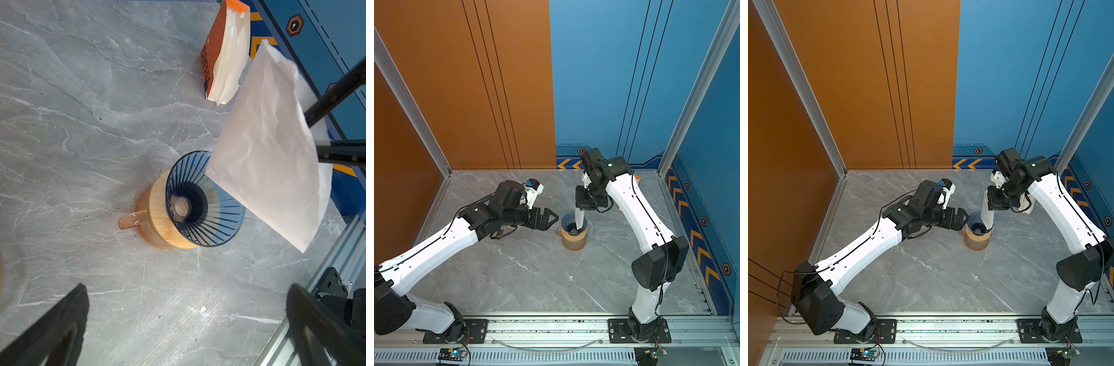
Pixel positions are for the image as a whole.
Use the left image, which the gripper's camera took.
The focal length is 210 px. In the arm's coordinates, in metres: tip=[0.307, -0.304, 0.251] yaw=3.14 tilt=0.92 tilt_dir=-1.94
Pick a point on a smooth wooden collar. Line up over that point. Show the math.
Smooth wooden collar: pixel (157, 207)
Spot straight below the gripper: (116, 276)
Gap right in the image ≈ 0.025 m
Gap up in the image ≈ 0.073 m
Image right, in the arm's axes = (cos(yaw), sin(yaw)) = (cos(3.14), sin(3.14)) = (-1.000, 0.002)
Image up, in the arm's axes = (-sin(yaw), cos(yaw)) = (-0.002, -1.000)
Move = gap right × image right + gap up × image up = 0.025 × (-1.000, 0.002) + 0.073 × (-0.002, -1.000) = (-0.025, -0.073) m
Goal = tip + move = (0.307, -0.304) + (-0.025, -0.073) = (0.282, -0.377) m
Length of the move = √((-0.025)² + (-0.073)²) = 0.077 m
Lined up before moving (within 0.02 m)? 0.077 ≥ 0.02, so no
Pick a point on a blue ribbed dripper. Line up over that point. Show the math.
Blue ribbed dripper: pixel (201, 203)
Spot straight below the gripper: (116, 276)
Gap right in the image ≈ 0.086 m
Gap up in the image ≈ 0.085 m
Image right, in the arm's axes = (cos(yaw), sin(yaw)) = (cos(3.14), sin(3.14)) = (-1.000, 0.002)
Image up, in the arm's axes = (-sin(yaw), cos(yaw)) = (-0.002, -1.000)
Move = gap right × image right + gap up × image up = 0.086 × (-1.000, 0.002) + 0.085 × (-0.002, -1.000) = (-0.086, -0.085) m
Goal = tip + move = (0.307, -0.304) + (-0.086, -0.085) = (0.221, -0.389) m
Length of the move = √((-0.086)² + (-0.085)²) = 0.121 m
Lined up before moving (within 0.02 m)? 0.121 ≥ 0.02, so no
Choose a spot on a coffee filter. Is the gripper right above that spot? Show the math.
Coffee filter: pixel (268, 142)
Spot straight below the gripper: (116, 276)
Gap right in the image ≈ 0.058 m
Gap up in the image ≈ 0.086 m
Image right, in the arm's axes = (cos(yaw), sin(yaw)) = (cos(3.14), sin(3.14)) = (-1.000, 0.002)
Image up, in the arm's axes = (-sin(yaw), cos(yaw)) = (-0.002, -1.000)
Move = gap right × image right + gap up × image up = 0.058 × (-1.000, 0.002) + 0.086 × (-0.002, -1.000) = (-0.058, -0.086) m
Goal = tip + move = (0.307, -0.304) + (-0.058, -0.086) = (0.249, -0.390) m
Length of the move = √((-0.058)² + (-0.086)²) = 0.104 m
Lined up (within 0.02 m)? 0.104 ≥ 0.02, so no
